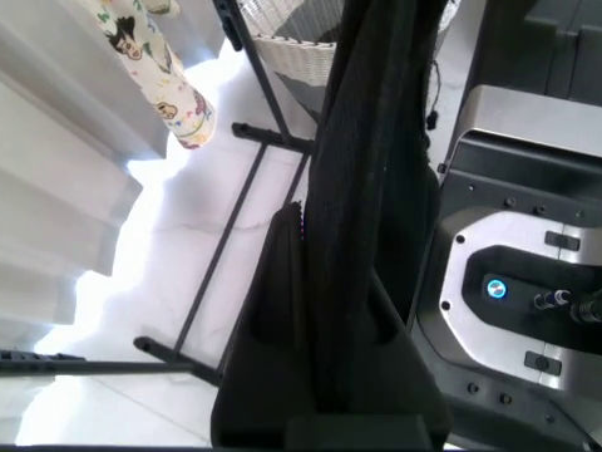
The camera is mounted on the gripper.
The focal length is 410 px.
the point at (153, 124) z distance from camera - 1.288 meters
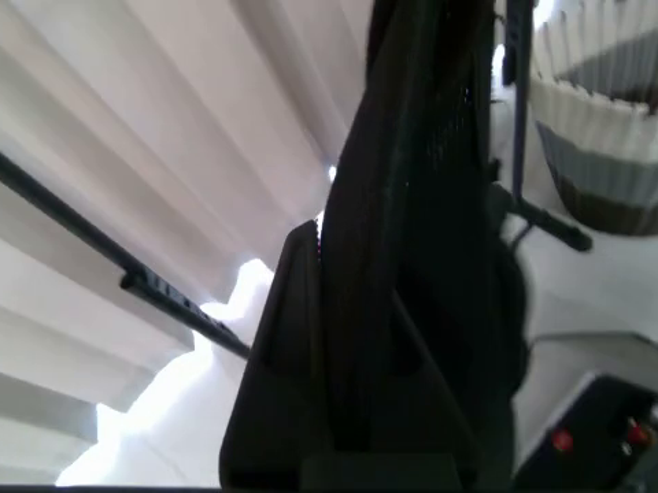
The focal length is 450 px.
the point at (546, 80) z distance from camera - 0.869 meters
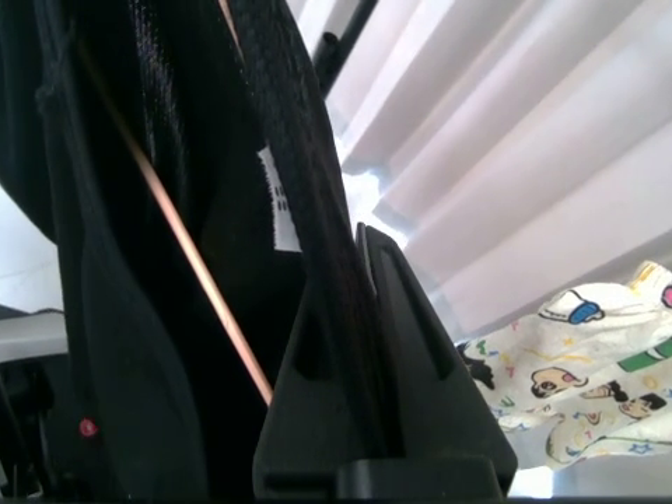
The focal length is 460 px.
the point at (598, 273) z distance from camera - 0.875 meters
